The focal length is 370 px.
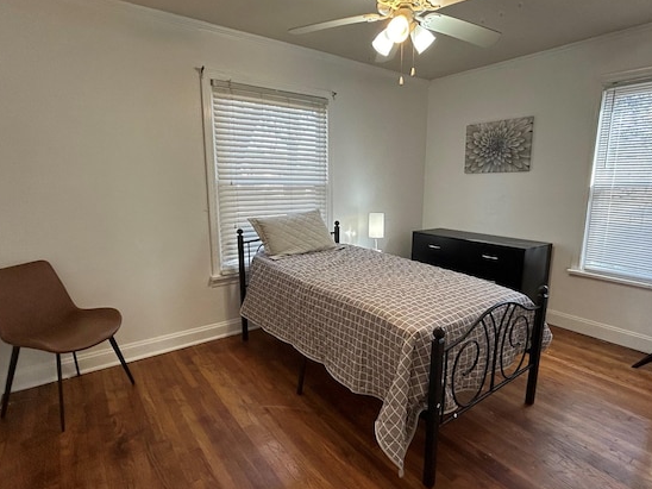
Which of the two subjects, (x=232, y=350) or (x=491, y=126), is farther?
(x=491, y=126)

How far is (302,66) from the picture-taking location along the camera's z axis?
10.8 feet

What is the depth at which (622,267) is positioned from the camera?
2873 millimetres

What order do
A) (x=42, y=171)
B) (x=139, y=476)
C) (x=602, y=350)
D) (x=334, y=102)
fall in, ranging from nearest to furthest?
(x=139, y=476) → (x=42, y=171) → (x=602, y=350) → (x=334, y=102)

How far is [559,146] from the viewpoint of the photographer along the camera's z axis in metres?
3.16

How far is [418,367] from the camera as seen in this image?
156 cm

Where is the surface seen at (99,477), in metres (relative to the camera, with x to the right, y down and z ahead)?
(-1.03, 1.07, 1.72)

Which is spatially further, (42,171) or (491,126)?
(491,126)

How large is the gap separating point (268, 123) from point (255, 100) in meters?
0.20

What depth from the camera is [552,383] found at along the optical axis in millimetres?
2391

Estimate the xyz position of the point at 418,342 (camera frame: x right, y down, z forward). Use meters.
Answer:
(0.40, 0.42, 1.55)

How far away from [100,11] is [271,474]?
2928 mm

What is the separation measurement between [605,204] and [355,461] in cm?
284

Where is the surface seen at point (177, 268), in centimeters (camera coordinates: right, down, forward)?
(-116, 19, 294)

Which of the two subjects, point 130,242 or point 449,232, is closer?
point 130,242

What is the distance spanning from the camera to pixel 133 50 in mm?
2591

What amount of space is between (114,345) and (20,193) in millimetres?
1091

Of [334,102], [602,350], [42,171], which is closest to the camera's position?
[42,171]

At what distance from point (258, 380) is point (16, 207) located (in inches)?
72.7

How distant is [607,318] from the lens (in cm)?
297

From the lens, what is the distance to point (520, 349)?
2085mm

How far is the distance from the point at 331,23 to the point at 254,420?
87.1 inches

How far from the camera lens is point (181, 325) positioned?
302cm
